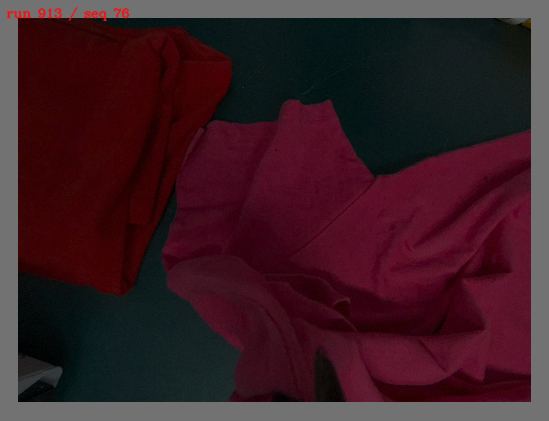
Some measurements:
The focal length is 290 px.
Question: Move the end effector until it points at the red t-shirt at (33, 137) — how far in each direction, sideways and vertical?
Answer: The move is 0.223 m left and 0.032 m up.

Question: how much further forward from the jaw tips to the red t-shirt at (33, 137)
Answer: About 0.172 m.

